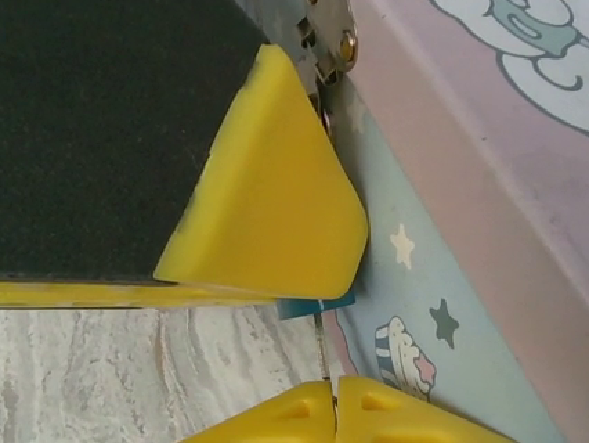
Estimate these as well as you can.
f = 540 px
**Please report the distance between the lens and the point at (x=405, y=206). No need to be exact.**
Maybe 8 cm.

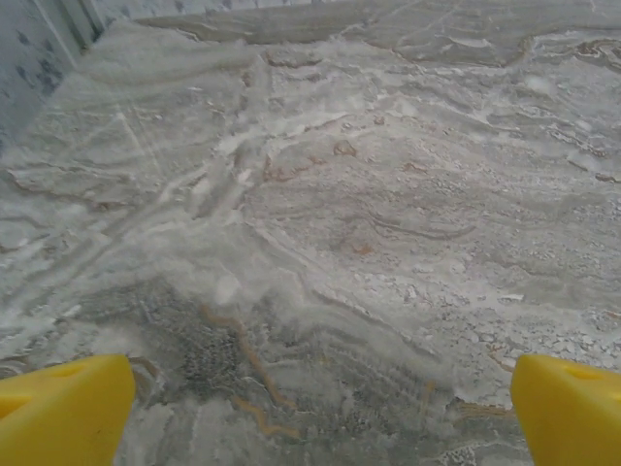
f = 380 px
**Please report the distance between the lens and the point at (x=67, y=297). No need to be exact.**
Maybe 18 cm.

